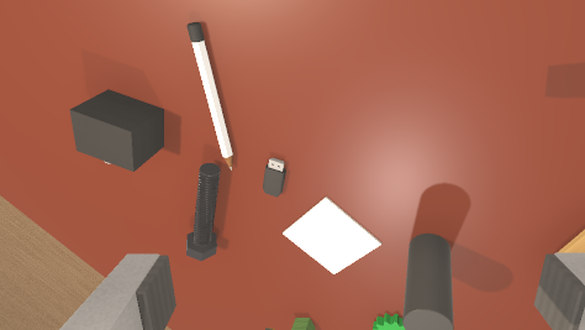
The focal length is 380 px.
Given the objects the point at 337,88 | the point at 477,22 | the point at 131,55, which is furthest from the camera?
the point at 131,55

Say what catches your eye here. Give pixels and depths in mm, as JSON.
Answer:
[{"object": "cylinder", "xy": [428, 289], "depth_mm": 296}, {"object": "pencil", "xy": [210, 89], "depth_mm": 326}, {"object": "bolt", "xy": [204, 214], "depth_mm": 392}, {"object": "plug", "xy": [274, 177], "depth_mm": 358}, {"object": "tile", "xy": [331, 236], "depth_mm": 385}]

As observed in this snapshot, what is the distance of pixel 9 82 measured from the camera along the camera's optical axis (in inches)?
16.20

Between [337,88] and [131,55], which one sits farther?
[131,55]

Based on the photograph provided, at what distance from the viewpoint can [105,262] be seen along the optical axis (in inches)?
21.47

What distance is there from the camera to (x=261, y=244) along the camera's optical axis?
16.83 inches

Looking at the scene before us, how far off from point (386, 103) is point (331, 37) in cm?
6.6

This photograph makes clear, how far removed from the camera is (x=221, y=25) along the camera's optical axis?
0.991 ft

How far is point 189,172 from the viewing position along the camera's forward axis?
15.81 inches

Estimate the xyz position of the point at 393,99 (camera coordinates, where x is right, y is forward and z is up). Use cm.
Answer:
(7.8, 28.9, 5.1)

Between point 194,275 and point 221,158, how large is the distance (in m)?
0.196

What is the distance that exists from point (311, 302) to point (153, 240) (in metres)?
0.207

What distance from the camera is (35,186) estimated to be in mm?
497

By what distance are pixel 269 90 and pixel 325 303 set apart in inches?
10.42

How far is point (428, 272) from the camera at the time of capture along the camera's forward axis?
0.310 m

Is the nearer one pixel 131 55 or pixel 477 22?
pixel 477 22

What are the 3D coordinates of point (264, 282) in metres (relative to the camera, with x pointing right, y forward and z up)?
(-0.032, 0.462, -0.139)

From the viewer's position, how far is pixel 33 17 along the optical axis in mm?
357
